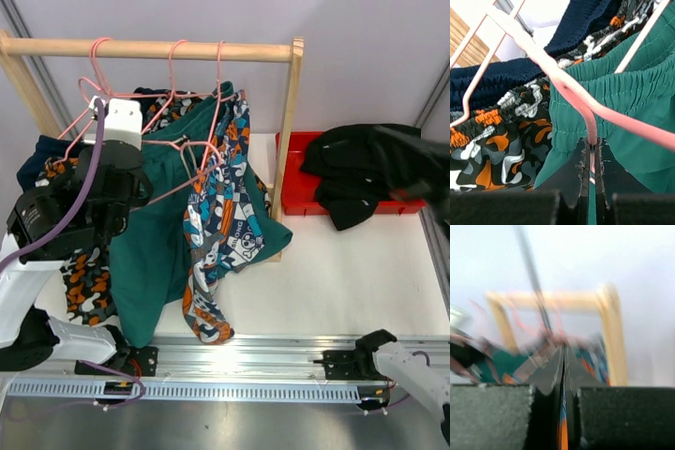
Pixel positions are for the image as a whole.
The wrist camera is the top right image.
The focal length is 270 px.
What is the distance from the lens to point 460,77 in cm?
24.6

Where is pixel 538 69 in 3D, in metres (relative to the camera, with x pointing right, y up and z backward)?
(-0.022, 0.041, -0.262)

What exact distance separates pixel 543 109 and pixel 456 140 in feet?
0.274

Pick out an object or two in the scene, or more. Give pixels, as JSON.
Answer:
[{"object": "teal waistband", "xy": [650, 77]}]

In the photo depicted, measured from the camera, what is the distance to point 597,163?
0.339 feet

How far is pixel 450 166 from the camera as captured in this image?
0.262 meters

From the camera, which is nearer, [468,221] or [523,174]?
[468,221]

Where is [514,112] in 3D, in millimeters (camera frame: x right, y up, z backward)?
(-44, 0, -256)

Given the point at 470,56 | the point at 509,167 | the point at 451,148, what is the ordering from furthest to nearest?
1. the point at 470,56
2. the point at 509,167
3. the point at 451,148

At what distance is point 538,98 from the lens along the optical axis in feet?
0.865

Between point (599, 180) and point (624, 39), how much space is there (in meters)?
0.220

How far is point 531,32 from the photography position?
0.874 metres

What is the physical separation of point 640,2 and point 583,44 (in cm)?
7.9

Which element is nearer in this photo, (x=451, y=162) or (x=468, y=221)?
(x=468, y=221)

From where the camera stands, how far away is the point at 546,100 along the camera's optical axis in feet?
0.890

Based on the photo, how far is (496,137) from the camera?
266 mm

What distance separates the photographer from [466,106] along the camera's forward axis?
23.7 cm

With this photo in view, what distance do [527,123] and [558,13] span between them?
572 millimetres
